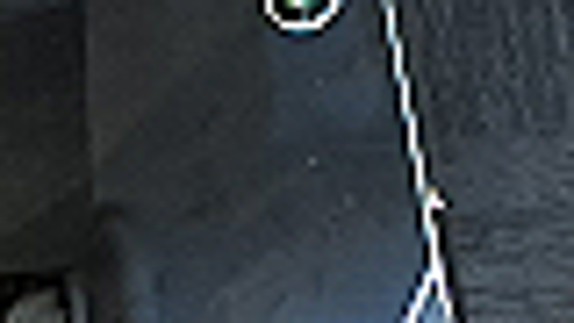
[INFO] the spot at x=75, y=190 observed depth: 48.5 cm
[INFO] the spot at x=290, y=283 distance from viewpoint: 42.0 cm
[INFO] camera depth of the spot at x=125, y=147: 45.5 cm
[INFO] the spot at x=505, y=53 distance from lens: 68.8 cm
